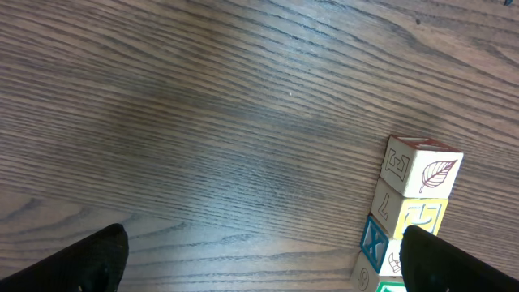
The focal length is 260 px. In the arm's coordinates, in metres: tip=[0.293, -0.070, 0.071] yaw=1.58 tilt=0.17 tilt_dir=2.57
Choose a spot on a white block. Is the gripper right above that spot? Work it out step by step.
White block: pixel (422, 161)
Going straight down, the gripper lands at: (246, 160)
Offset right in the picture ~ 0.100 m
Offset up in the picture ~ 0.007 m
Picture right, in the arm's axes = (cos(yaw), sin(yaw)) = (cos(1.58), sin(1.58)) = (-0.009, 1.000)
Picture up, in the arm's axes = (-sin(yaw), cos(yaw)) = (-1.000, -0.009)
Move = offset right * picture right + offset up * picture up = 0.100 * (-0.009, 1.000) + 0.007 * (-1.000, -0.009) = (-0.008, 0.100) m
New position = tip + move = (0.293, -0.070) + (-0.008, 0.100) = (0.285, 0.030) m
Distance to move = sqrt((-0.008)**2 + 0.100**2) = 0.100 m
Lined up (within 0.02 m)? 0.100 >= 0.02, so no
